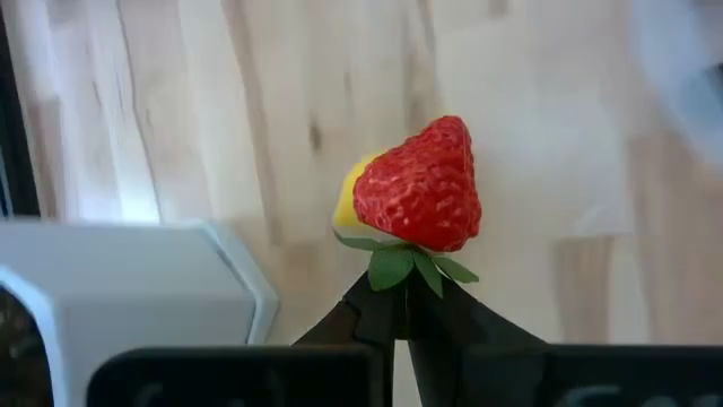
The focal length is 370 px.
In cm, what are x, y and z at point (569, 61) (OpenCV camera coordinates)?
(11.1, -7.9, 19.7)

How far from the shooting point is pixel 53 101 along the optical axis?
1.001 feet

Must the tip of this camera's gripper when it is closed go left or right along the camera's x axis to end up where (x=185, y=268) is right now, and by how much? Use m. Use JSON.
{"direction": "left", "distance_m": 0.113}

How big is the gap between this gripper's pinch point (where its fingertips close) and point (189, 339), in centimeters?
14.2

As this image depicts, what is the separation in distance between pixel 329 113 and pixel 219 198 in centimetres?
10.3

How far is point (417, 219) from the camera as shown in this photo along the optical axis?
0.286 feet

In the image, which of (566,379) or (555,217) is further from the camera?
(555,217)

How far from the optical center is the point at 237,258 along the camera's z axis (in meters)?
0.24

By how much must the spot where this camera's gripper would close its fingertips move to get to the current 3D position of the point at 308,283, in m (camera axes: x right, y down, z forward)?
(-0.048, 0.033, 0.141)

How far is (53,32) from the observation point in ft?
0.98

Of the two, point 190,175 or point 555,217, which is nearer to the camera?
point 555,217

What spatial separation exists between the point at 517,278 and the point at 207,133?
0.23 metres

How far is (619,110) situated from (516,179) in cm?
6.2

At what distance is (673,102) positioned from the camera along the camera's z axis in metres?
0.18

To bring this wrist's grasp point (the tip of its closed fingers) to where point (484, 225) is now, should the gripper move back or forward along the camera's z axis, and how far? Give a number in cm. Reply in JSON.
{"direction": "forward", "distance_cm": 10.8}

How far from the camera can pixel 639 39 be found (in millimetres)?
186

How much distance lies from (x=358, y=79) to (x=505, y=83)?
8.8 centimetres

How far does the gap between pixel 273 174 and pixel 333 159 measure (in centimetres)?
4.5

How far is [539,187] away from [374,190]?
0.15 m

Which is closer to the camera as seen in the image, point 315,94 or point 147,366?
point 147,366

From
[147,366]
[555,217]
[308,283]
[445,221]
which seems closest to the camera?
[147,366]

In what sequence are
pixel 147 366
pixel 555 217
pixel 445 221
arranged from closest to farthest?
pixel 147 366 → pixel 445 221 → pixel 555 217

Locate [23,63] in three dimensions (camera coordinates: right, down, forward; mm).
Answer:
(-294, -123, 312)

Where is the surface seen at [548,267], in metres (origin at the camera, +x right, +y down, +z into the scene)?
(0.105, 0.035, 0.209)

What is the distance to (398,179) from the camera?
0.296 ft

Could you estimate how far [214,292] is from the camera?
206 mm

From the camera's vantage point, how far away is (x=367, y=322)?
2.57 inches
